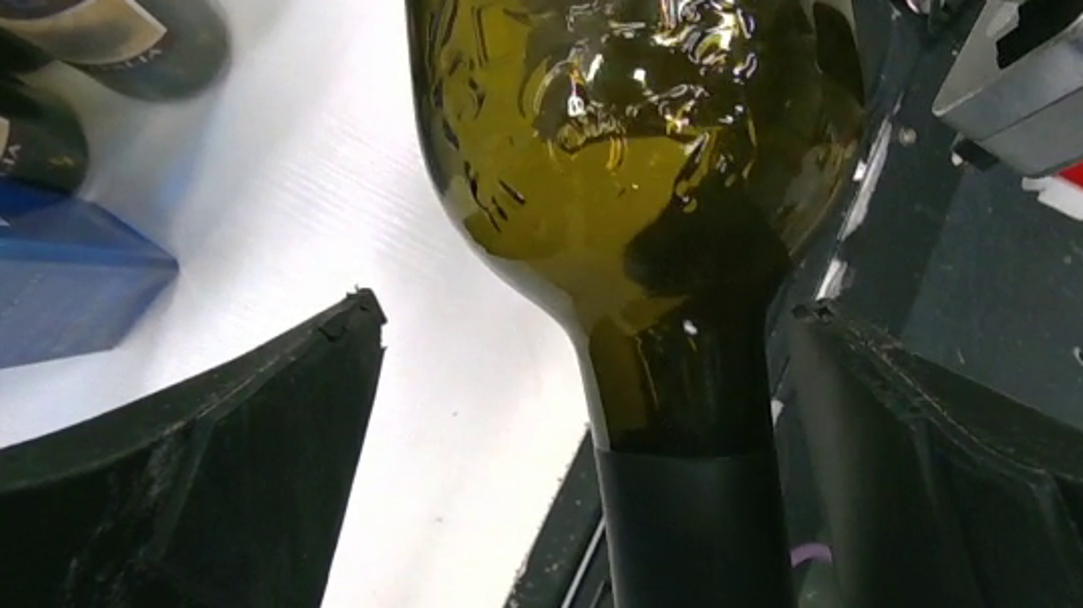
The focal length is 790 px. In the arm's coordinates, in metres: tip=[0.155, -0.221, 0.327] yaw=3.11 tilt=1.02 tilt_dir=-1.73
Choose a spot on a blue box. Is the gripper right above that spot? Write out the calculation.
Blue box: pixel (65, 276)
Spot straight below the gripper: (589, 316)
Gap right in the image ≈ -0.177 m
Gap up in the image ≈ 0.017 m
Image right, in the arm's axes = (cos(yaw), sin(yaw)) = (cos(3.11), sin(3.11)) = (-1.000, 0.032)
Image up, in the arm's axes = (-sin(yaw), cos(yaw)) = (-0.032, -1.000)
Move = gap right × image right + gap up × image up = -0.177 × (-1.000, 0.032) + 0.017 × (-0.032, -1.000) = (0.176, -0.023) m
Goal = tip + move = (0.155, -0.221) + (0.176, -0.023) = (0.331, -0.244) m
Distance to move = √(0.176² + (-0.023)²) = 0.177 m
Lined up (within 0.02 m)? 0.177 ≥ 0.02, so no
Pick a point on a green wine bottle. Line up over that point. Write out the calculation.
Green wine bottle: pixel (29, 137)
Spot straight below the gripper: (589, 316)
Gap right in the image ≈ -0.217 m
Gap up in the image ≈ 0.082 m
Image right, in the arm's axes = (cos(yaw), sin(yaw)) = (cos(3.11), sin(3.11)) = (-1.000, 0.032)
Image up, in the arm's axes = (-sin(yaw), cos(yaw)) = (-0.032, -1.000)
Move = gap right × image right + gap up × image up = -0.217 × (-1.000, 0.032) + 0.082 × (-0.032, -1.000) = (0.214, -0.089) m
Goal = tip + move = (0.155, -0.221) + (0.214, -0.089) = (0.369, -0.310) m
Distance to move = √(0.214² + (-0.089)²) = 0.232 m
Lined up before moving (within 0.02 m)? 0.232 ≥ 0.02, so no
